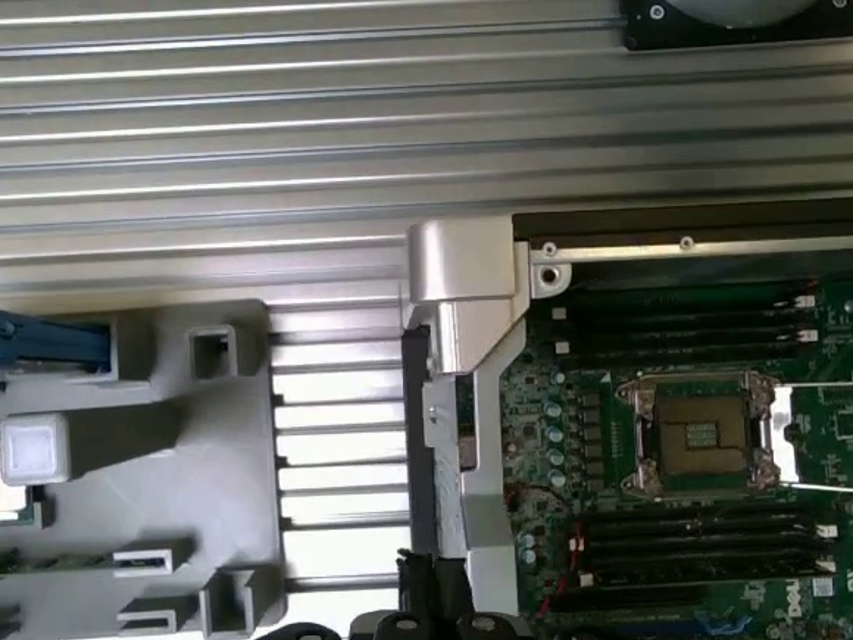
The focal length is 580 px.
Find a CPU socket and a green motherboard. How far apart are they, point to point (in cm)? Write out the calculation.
CPU socket: pixel (703, 440), depth ≈ 35.4 cm
Green motherboard: pixel (677, 420), depth ≈ 35.4 cm
Offset in the image plane ≈ 2.1 cm
Depth offset = 35.4 − 35.4 = 0.0 cm
Total distance = √(offset in the image plane² + depth offset²) = √(2.1² + 0.0²) = 2.1 cm
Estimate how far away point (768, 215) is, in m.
0.208
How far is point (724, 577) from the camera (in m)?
0.336
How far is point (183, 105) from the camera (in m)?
0.382
